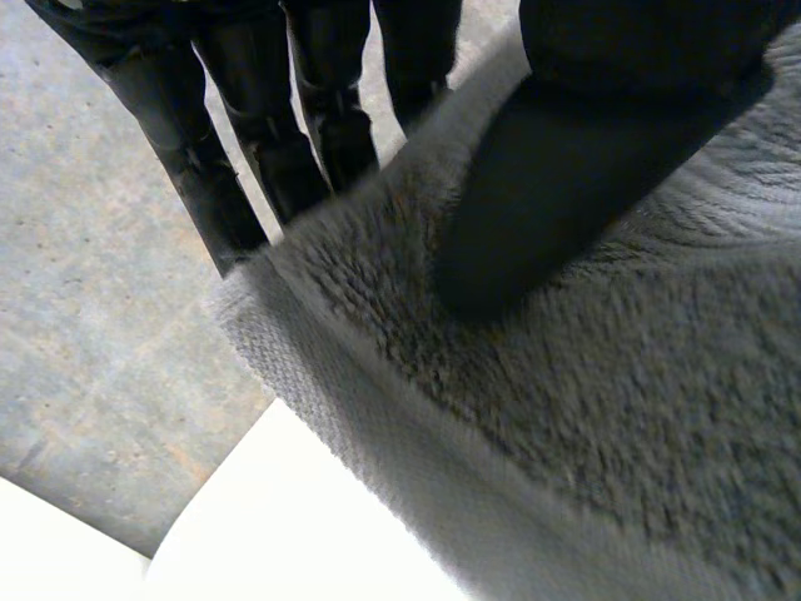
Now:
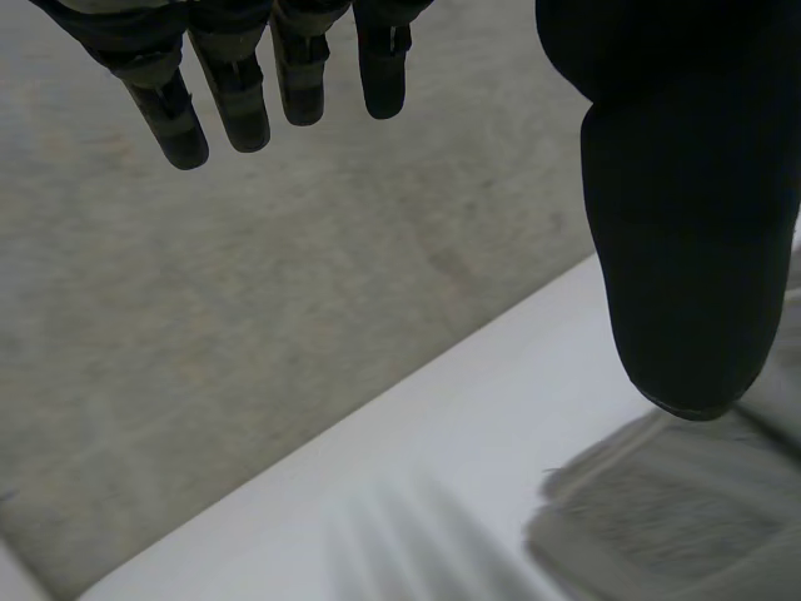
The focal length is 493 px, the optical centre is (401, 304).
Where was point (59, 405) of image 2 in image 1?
[48, 330]
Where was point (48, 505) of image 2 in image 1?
[86, 449]
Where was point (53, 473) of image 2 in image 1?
[76, 412]
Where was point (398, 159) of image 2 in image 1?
out of view
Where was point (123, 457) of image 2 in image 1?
[151, 372]
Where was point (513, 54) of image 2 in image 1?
out of view
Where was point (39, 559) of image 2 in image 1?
[103, 509]
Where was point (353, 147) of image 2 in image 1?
out of view
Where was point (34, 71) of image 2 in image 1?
out of view
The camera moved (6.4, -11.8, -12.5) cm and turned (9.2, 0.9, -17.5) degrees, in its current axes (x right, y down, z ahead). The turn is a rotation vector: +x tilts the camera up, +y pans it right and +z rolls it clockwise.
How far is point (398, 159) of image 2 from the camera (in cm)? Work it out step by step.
Same point in image 1: out of view, so can't triangulate
Estimated depth ≈ 63.9 cm
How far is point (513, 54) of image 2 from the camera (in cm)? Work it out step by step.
Same point in image 1: out of view, so can't triangulate
Estimated depth ≈ 68.0 cm
